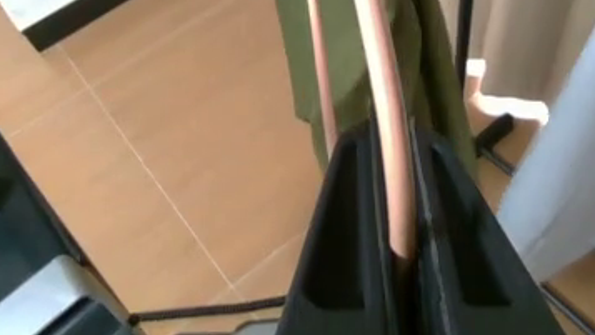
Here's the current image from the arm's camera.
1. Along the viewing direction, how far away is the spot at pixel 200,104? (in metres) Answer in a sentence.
Relative to the camera, the spot at pixel 200,104 sits at a depth of 1.455m.
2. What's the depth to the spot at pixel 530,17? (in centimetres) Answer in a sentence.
Along the camera's viewing axis, the spot at pixel 530,17 is 99.9cm out.
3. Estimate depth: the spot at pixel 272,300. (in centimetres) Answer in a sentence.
The distance between the lens and the spot at pixel 272,300 is 113.3cm.
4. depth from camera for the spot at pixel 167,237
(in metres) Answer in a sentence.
The z-distance from the camera to the spot at pixel 167,237 is 1.287m.
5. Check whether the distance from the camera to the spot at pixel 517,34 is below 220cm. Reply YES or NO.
YES
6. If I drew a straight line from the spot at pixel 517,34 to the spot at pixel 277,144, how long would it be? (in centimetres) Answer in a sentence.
The vector from the spot at pixel 517,34 to the spot at pixel 277,144 has a length of 60.2cm.
